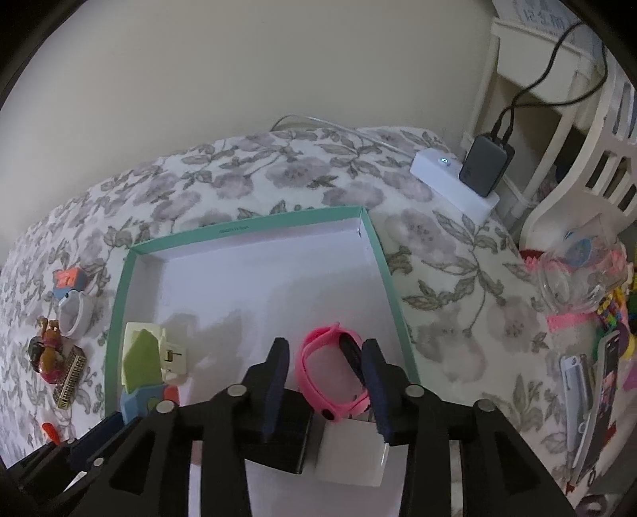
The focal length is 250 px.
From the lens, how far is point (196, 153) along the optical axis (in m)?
0.315

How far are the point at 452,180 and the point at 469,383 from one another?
0.217m

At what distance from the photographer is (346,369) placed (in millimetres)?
164

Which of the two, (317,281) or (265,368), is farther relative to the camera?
(317,281)

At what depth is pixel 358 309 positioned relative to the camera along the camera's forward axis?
7.36 inches

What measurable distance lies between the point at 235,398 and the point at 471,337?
18.6cm

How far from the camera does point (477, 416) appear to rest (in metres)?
0.057

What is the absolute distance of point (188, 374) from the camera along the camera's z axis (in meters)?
0.158

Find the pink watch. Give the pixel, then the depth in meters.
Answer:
(333, 376), 0.161 meters

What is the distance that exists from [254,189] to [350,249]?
0.451 ft

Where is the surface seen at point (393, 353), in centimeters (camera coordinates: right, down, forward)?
(5.2, 5.4, 16.9)

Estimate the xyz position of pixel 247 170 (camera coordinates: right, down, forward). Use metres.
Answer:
(-0.097, -0.141, 0.281)

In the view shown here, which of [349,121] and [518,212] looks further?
[349,121]

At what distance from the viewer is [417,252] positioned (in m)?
0.218

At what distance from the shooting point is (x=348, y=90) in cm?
31.3

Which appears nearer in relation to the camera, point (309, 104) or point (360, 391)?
point (360, 391)

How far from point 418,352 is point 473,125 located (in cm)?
46.2

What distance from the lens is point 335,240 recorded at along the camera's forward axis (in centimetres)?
22.0
